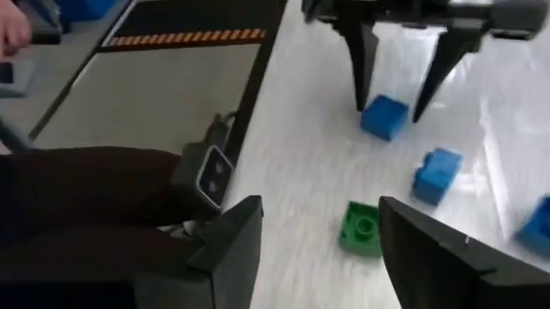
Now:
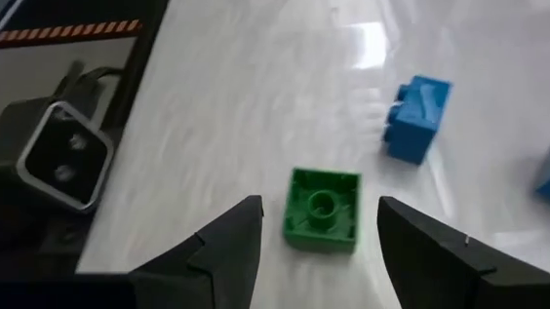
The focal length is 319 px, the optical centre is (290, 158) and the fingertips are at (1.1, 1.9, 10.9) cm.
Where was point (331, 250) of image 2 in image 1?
[368, 254]
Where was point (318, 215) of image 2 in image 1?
[361, 232]
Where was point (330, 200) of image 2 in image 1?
[370, 223]
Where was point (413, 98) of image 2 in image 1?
[434, 162]
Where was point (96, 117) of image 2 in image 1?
[223, 147]
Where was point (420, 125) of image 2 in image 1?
[437, 181]
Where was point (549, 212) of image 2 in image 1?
[522, 252]
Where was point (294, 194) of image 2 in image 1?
[348, 217]
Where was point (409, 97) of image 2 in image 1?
[431, 161]
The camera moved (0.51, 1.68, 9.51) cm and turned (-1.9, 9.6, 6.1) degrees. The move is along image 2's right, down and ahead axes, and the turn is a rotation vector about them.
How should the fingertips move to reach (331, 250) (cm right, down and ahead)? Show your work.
In image 1: (368, 254)
Lens distortion: small, but the parallax is too slight for a reliable depth
Depth ≈ 14.4 cm
Right of the camera = (x − centre x) × depth / focal length = (331 − 290) × 14.4 / 319 = 1.9 cm
Down from the camera = (y − centre y) × depth / focal length = (250 − 158) × 14.4 / 319 = 4.2 cm
Offset = (right, down, depth) − fingertips = (1.9, 4.2, 14.4) − (1.1, 1.9, 10.9) = (0.8, 2.3, 3.5) cm
Between the fingers? no
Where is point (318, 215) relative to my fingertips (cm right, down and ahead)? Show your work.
In image 1: (361, 232)
Lens distortion: small
Without the rotation = (361, 232) rotated by (1.9, -9.6, -6.1) degrees = (313, 214)
Disparity in x = 313 − 318 = -5 px, too small to triangulate
Depth ≈ 13.5 cm
Right of the camera = (x − centre x) × depth / focal length = (318 − 290) × 13.5 / 319 = 1.2 cm
Down from the camera = (y − centre y) × depth / focal length = (215 − 158) × 13.5 / 319 = 2.4 cm
Offset = (right, down, depth) − fingertips = (1.2, 2.4, 13.5) − (1.1, 1.9, 10.9) = (0.1, 0.5, 2.6) cm
Between the fingers? no
